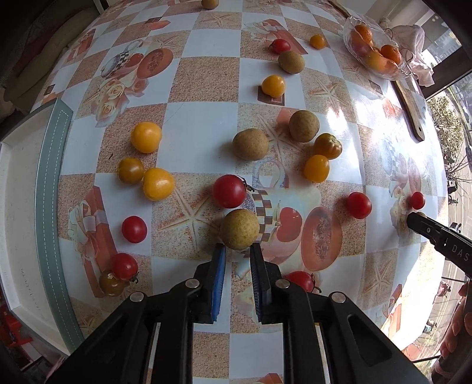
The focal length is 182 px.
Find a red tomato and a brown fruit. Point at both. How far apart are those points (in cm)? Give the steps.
Red tomato: pixel (229, 191), depth ≈ 11.8 cm
Brown fruit: pixel (240, 227), depth ≈ 11.4 cm
Gap in the image plane ≈ 2.4 cm
Depth gap = 11.8 - 11.4 = 0.4 cm
Total distance = √(gap in the image plane² + depth gap²) = √(2.4² + 0.4²) = 2.4 cm
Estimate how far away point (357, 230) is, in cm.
14.2
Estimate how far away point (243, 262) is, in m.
0.133
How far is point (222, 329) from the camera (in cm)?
12.6
